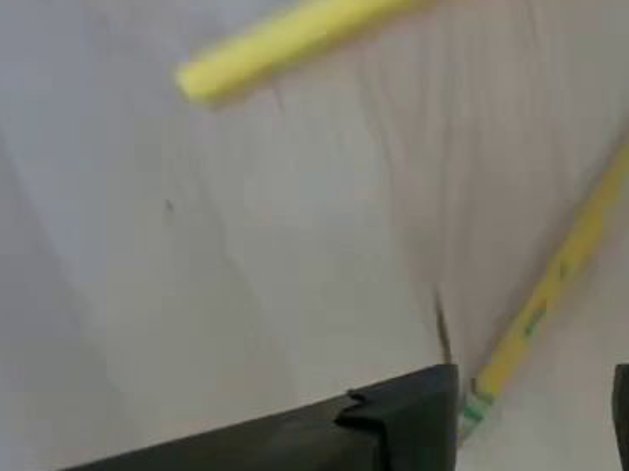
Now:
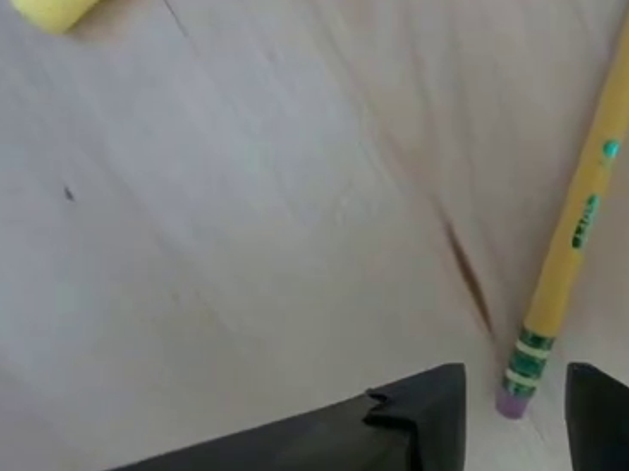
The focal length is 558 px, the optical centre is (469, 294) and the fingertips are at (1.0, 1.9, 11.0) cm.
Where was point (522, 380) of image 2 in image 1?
[466, 422]
